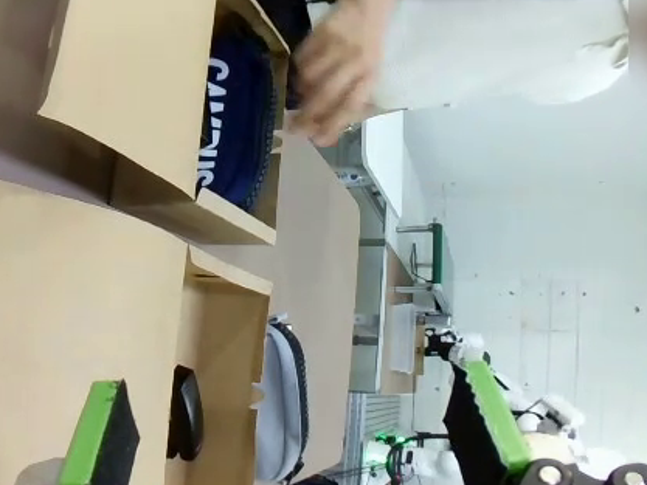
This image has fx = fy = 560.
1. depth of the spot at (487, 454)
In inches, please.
The spot at (487, 454) sits about 5 in away.
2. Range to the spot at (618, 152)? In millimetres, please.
That's 3090 mm.
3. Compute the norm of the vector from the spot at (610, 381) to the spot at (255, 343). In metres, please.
3.12 m or so.
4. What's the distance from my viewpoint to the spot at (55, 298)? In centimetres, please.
Close to 30 cm.
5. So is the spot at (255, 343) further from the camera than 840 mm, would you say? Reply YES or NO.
NO
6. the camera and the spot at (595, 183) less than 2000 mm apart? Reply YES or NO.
NO
